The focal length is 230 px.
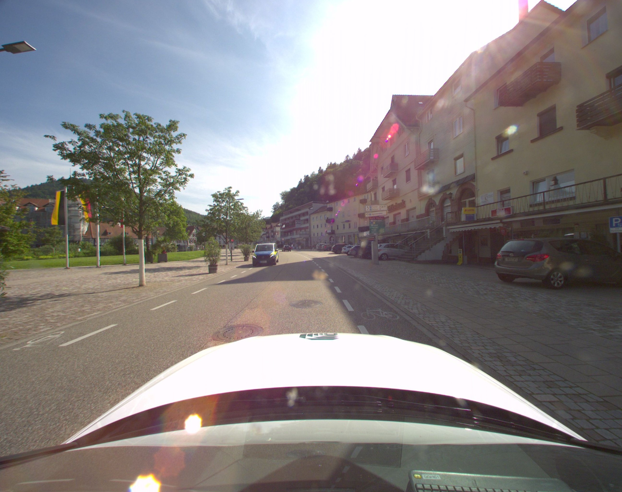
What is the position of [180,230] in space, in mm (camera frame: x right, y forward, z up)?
(-24990, 43225, 2584)

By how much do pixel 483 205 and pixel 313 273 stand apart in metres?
11.2

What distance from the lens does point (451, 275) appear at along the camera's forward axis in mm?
10342

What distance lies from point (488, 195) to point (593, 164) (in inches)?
234

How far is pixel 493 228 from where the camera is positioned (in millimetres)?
15134

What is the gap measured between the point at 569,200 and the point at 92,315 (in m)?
19.7

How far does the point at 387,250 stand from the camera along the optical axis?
68.9 feet

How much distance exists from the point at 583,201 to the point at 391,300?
40.6 ft

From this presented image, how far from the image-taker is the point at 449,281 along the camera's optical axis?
29.3 feet

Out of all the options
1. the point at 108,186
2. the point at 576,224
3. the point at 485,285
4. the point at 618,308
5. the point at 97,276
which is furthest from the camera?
the point at 97,276

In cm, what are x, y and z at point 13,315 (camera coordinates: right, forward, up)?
(-768, 592, -178)

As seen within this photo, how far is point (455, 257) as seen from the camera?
20.4 meters

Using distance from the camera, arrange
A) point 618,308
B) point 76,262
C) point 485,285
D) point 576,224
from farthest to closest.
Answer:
point 76,262, point 576,224, point 485,285, point 618,308

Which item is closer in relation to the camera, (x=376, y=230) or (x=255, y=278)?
(x=255, y=278)

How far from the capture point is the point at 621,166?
388 inches

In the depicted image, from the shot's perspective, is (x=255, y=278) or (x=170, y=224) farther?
(x=255, y=278)

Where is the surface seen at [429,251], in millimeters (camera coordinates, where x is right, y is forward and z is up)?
(8527, 17431, -534)

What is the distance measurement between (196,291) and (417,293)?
7682 mm

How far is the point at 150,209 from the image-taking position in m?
9.77

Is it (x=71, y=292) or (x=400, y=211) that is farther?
(x=400, y=211)

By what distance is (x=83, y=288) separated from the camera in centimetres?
969

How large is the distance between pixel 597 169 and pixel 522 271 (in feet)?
27.2

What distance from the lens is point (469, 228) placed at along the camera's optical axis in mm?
15414
